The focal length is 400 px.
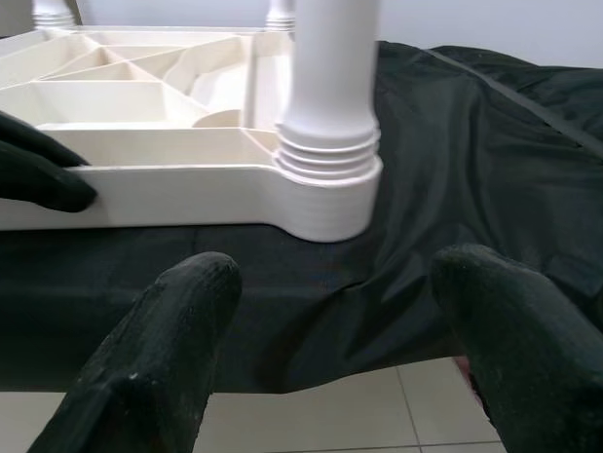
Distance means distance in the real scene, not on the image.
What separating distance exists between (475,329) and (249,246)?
6.42 inches

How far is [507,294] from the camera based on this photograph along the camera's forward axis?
0.072 meters

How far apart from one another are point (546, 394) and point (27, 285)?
0.224 metres

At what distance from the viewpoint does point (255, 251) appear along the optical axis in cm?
22.6

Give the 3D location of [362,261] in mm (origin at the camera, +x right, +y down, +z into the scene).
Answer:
(35, 20, 228)

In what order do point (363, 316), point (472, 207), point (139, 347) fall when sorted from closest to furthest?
point (139, 347) < point (363, 316) < point (472, 207)

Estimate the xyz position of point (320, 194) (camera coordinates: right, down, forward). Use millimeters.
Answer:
(10, -18, 224)

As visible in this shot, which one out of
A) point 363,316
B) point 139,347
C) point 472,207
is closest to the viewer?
point 139,347

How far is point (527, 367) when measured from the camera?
2.52 inches

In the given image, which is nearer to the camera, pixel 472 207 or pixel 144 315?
pixel 144 315

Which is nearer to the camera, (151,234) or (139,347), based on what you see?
(139,347)

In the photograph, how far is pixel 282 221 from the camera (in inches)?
9.50

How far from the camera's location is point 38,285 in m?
0.199

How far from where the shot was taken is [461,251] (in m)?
0.094

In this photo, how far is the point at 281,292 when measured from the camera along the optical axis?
205 mm

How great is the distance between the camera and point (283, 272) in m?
0.217

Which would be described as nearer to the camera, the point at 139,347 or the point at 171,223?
the point at 139,347

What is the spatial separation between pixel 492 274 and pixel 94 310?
189 millimetres

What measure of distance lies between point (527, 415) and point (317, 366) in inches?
6.02

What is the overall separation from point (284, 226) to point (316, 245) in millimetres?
23

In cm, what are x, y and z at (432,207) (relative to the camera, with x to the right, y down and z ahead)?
(9.4, -1.4, 28.3)

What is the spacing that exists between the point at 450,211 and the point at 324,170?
0.111 m

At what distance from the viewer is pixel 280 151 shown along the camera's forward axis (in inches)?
9.05
